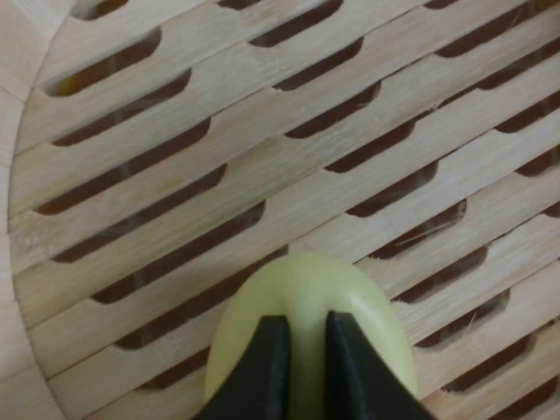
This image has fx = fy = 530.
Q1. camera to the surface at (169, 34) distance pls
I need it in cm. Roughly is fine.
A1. approximately 15 centimeters

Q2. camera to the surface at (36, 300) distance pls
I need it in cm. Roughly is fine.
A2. approximately 14 centimeters

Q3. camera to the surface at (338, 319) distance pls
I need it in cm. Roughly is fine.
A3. approximately 11 centimeters

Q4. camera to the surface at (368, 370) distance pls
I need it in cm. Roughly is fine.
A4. approximately 9 centimeters

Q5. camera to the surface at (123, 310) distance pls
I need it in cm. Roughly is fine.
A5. approximately 14 centimeters

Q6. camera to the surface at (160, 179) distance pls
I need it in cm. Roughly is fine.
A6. approximately 15 centimeters

